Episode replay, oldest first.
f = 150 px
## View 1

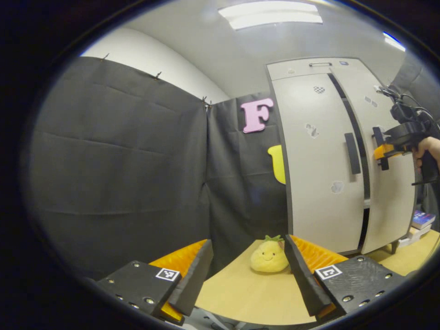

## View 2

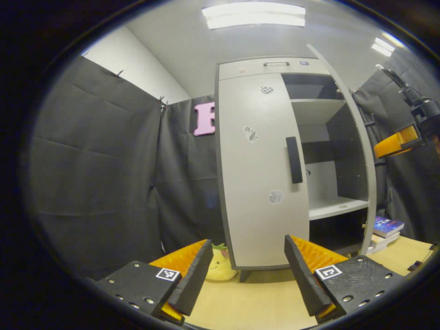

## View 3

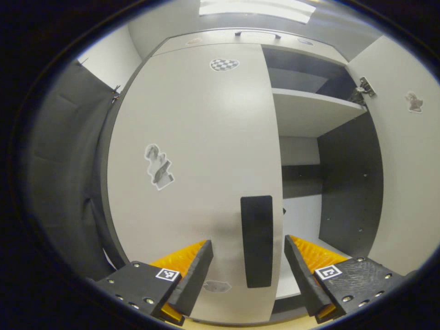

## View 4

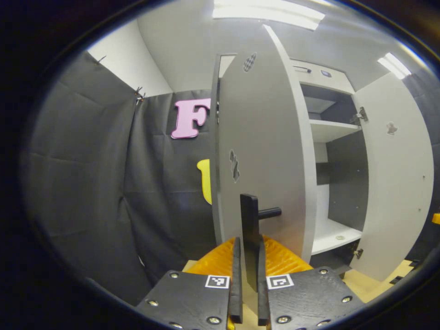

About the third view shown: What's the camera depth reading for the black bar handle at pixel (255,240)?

12.1 cm

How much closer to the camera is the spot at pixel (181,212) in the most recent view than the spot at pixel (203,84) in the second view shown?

203.1 cm

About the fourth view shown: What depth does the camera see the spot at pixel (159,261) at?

35.7 cm

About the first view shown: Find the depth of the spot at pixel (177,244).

81.3 cm

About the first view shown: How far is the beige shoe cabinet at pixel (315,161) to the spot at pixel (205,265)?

46.7 cm

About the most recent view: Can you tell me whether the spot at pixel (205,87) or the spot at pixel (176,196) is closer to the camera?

The spot at pixel (176,196)

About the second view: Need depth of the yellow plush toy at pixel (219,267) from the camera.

49.5 cm

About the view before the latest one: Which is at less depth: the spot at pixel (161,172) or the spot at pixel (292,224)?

The spot at pixel (161,172)

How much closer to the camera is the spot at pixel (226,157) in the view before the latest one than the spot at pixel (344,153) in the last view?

4.4 cm

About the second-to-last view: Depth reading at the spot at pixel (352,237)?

22.5 cm

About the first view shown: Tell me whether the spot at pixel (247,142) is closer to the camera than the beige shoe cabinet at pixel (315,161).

No

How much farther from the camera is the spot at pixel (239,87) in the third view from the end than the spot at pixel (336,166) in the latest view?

25.4 cm

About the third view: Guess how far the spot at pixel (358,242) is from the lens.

19.4 cm

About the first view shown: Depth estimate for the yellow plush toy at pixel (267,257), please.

51.8 cm

